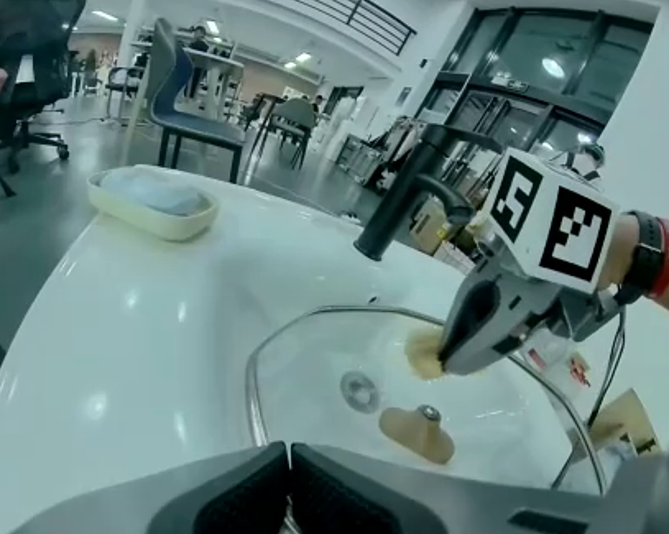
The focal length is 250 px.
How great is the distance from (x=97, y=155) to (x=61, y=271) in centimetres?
192.9

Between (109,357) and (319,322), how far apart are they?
22.2 centimetres

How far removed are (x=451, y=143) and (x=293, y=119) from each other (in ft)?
9.042

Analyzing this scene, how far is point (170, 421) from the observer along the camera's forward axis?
0.077 meters

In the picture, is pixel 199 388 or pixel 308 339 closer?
pixel 199 388

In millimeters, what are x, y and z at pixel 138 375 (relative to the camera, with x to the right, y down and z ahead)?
(-90, 47, 84)

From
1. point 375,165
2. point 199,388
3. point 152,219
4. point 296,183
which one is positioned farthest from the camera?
point 375,165

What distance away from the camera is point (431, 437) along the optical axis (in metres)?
0.175

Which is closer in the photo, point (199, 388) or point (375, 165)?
point (199, 388)

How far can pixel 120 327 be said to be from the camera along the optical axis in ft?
0.314

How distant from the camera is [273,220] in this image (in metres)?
0.276

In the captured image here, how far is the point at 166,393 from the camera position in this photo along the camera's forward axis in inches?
3.39

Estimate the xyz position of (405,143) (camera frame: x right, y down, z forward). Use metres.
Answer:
(1.135, -1.951, 3.921)

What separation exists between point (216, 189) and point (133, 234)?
5.00 inches

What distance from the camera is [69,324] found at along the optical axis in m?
0.078

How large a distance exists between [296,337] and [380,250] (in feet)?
0.536

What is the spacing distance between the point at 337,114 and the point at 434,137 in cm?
501.3

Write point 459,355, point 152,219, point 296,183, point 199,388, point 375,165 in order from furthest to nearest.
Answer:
1. point 375,165
2. point 296,183
3. point 459,355
4. point 152,219
5. point 199,388

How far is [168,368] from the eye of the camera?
0.096m

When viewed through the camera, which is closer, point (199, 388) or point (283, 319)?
point (199, 388)

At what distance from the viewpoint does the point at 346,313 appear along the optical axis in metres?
0.302

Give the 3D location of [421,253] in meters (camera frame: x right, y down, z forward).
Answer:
(0.158, -0.027, 0.461)

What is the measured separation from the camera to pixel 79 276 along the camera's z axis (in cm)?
10.0
